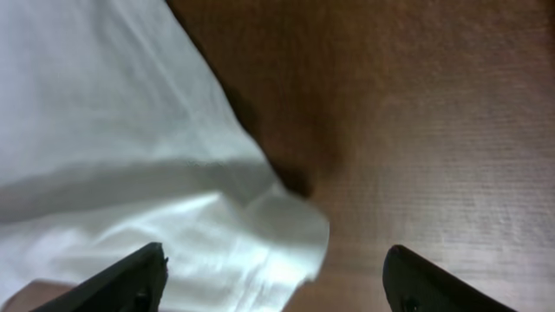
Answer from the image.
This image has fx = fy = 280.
Q: Tell me the distance from the viewpoint to the spot at pixel <444, 50>. I need it in cm. Tell me briefly.
A: The camera is 10.6 centimetres from the spot at pixel <444, 50>.
Q: Along the viewing direction, how far away is the spot at pixel <306, 16> (cm)? Tell me briefly.
A: Approximately 11.2 centimetres.
Q: If I'm looking through this camera, how far away is the spot at pixel <103, 95> (cm)? Tell me briefly.
A: About 13.7 centimetres from the camera.
Q: I'd like the distance from the camera to the spot at pixel <28, 176>. I need it in cm. Tell me briefly.
A: Its depth is about 16.1 centimetres.
Q: What's the depth of the spot at pixel <512, 218> in this frame (cm)? Tell me briefly.
A: It's roughly 12.0 centimetres from the lens.
Q: From where this photo was taken, how far away is the spot at pixel <401, 90> (cm)? Tell me briefly.
A: 11.3 centimetres, roughly.
Q: Please give distance of the spot at pixel <306, 16> from the spot at pixel <512, 218>. I need it in cm. Tell me briefly.
A: Roughly 12.2 centimetres.
